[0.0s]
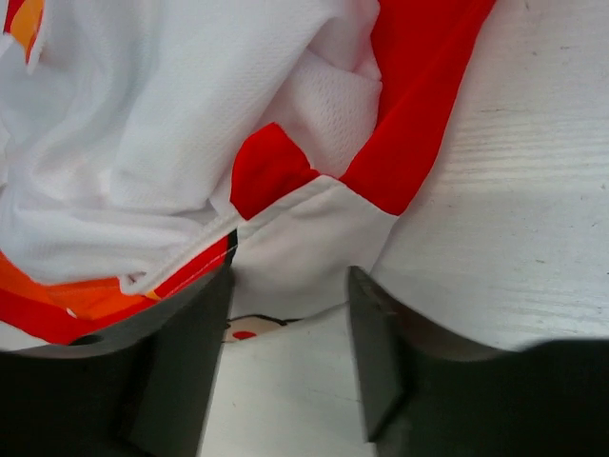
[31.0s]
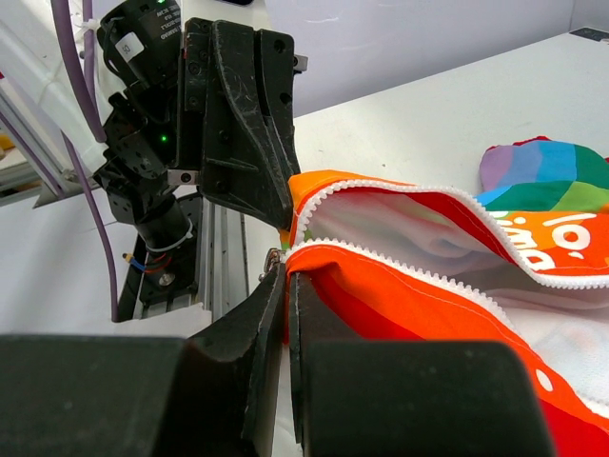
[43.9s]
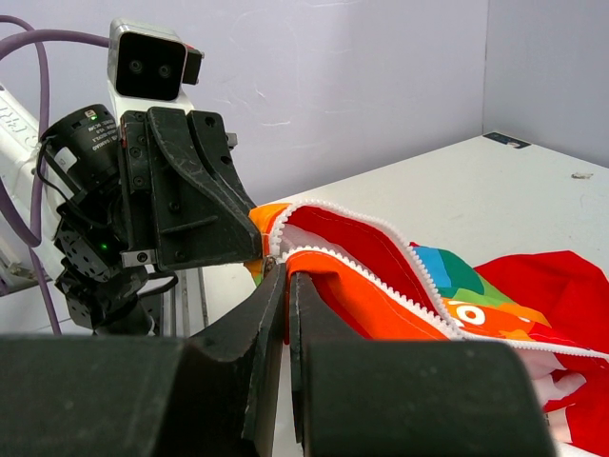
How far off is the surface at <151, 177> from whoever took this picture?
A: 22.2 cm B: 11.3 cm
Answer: A
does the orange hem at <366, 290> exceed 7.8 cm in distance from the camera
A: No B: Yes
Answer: B
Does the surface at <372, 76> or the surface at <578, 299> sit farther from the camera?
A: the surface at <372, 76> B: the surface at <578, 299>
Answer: A
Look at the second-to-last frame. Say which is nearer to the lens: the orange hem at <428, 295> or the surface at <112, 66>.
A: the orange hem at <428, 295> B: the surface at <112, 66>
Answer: A
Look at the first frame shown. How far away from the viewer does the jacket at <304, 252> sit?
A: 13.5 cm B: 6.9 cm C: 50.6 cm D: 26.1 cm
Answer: A
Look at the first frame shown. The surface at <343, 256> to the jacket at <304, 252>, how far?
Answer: 1.5 cm.
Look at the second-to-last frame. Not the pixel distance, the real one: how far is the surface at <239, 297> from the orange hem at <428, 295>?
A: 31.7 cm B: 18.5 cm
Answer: A
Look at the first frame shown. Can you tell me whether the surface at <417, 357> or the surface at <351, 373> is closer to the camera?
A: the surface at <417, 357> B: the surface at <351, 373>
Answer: A
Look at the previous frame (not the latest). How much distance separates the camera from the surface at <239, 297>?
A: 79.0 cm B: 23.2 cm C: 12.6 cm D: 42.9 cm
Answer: D
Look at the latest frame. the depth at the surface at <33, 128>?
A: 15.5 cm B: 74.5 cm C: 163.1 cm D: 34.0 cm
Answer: D
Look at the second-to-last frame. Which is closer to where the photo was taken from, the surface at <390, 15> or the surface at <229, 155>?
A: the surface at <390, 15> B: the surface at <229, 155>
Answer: B
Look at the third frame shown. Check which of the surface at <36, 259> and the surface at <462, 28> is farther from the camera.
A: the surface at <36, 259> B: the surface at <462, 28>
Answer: B
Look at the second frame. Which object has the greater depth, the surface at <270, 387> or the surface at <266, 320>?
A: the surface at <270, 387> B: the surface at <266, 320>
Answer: B
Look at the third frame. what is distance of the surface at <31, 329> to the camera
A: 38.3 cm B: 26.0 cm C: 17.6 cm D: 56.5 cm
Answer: D
